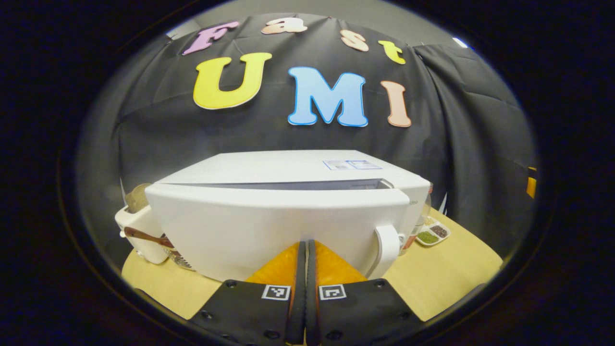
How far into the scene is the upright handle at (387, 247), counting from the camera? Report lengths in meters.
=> 0.111 m
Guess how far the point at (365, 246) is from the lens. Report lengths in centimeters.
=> 13.7 cm
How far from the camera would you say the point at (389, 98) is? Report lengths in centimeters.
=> 63.4 cm
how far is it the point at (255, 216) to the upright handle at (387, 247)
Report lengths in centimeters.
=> 12.4 cm
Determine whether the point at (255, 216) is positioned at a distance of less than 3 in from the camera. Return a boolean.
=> False
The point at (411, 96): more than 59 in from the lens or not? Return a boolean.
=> False
